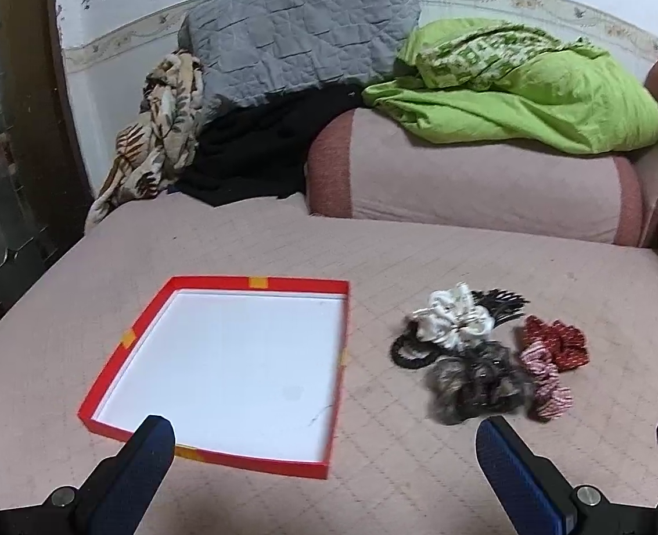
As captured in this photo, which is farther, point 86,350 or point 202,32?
point 202,32

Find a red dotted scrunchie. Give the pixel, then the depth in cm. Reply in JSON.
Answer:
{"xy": [559, 342], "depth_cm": 36.9}

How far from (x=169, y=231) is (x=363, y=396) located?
54.0cm

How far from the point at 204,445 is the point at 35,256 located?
1.022 metres

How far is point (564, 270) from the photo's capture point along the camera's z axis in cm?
53.6

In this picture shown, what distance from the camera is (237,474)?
26.5 cm

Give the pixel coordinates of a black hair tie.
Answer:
(408, 348)

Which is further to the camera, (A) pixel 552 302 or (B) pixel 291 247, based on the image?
(B) pixel 291 247

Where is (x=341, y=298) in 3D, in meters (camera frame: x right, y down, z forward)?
(0.017, 0.040, 0.474)

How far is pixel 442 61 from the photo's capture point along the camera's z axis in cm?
60.6

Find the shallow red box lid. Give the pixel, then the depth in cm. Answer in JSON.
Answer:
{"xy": [330, 392], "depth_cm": 34.3}

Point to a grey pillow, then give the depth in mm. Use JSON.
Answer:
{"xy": [295, 37], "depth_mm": 708}

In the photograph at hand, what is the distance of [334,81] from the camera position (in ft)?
2.481

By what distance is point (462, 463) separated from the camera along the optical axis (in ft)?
0.881

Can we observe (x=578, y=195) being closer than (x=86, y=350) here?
No

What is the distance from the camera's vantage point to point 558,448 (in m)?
0.266

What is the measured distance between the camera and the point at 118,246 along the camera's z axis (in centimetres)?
66.1

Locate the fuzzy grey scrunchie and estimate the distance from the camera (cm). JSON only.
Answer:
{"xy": [478, 383], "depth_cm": 29.4}

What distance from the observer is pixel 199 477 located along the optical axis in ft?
0.855

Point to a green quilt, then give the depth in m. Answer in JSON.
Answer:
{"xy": [521, 89], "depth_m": 0.603}

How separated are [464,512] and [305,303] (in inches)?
12.56

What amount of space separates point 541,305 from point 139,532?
0.564m

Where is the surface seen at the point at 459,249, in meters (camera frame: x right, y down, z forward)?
(0.227, -0.035, 0.596)
